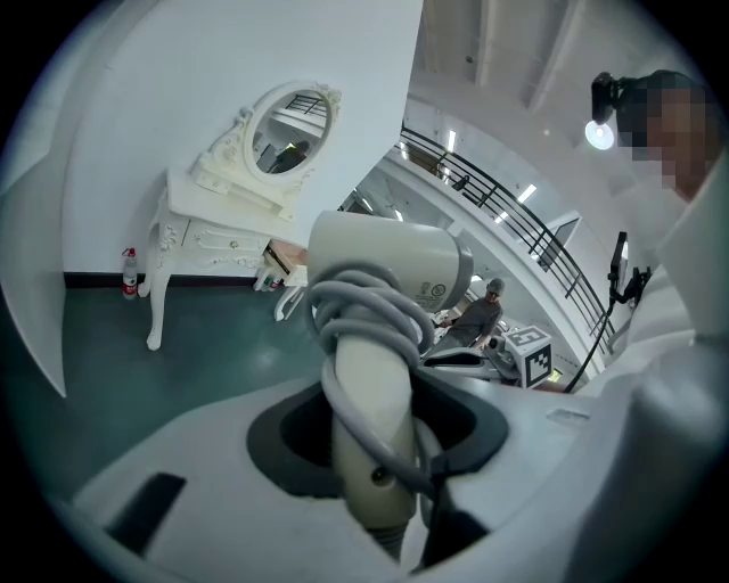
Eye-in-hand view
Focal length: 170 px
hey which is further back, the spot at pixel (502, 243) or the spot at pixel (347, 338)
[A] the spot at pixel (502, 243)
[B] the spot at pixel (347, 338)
A
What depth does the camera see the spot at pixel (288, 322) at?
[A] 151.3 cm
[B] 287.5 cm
A
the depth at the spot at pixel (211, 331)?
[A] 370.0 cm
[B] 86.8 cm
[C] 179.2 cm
B
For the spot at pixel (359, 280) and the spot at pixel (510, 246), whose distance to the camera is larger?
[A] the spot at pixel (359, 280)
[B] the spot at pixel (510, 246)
B
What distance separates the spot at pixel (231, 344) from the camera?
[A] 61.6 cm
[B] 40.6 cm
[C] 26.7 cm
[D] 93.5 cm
D
